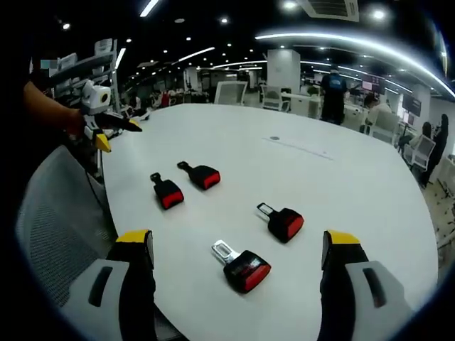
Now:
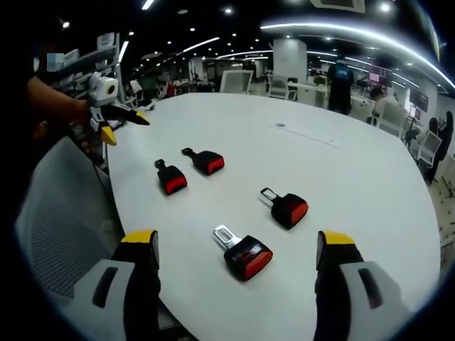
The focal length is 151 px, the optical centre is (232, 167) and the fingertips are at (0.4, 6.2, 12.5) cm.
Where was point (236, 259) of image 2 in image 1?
[235, 273]
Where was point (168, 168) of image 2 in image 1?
[165, 182]
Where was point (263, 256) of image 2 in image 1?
[262, 270]
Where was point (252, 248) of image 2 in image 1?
[251, 262]
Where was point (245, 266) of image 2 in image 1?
[245, 280]
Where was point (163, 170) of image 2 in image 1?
[159, 184]
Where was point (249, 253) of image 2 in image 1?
[248, 267]
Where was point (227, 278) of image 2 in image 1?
[226, 291]
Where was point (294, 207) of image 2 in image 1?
[290, 221]
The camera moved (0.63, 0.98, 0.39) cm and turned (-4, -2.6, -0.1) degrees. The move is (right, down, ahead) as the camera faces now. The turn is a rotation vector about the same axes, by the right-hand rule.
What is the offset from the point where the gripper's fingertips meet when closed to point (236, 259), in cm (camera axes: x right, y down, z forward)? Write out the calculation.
In image 1: (235, 273)
Lens distortion: too large to triangulate
Depth ≈ 15.6 cm
Right of the camera ≈ 0.5 cm
Down from the camera ≈ 11.0 cm
Offset = (right, down, depth) - fingertips = (0.5, 11.0, 15.6) - (0.4, 6.2, 12.5) = (0.1, 4.8, 3.1) cm
Between the fingers? no
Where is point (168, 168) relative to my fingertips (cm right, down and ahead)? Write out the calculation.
In image 1: (165, 182)
Lens distortion: small
Without the rotation = (165, 182) rotated by (4, 2.6, 0.1) degrees = (173, 171)
Parallax in x = 173 - 168 = 5 px, too small to triangulate
Depth ≈ 32.6 cm
Right of the camera ≈ -14.6 cm
Down from the camera ≈ 0.2 cm
Offset = (right, down, depth) - fingertips = (-14.6, 0.2, 32.6) - (0.4, 6.2, 12.5) = (-15.0, -6.0, 20.1) cm
Between the fingers? no
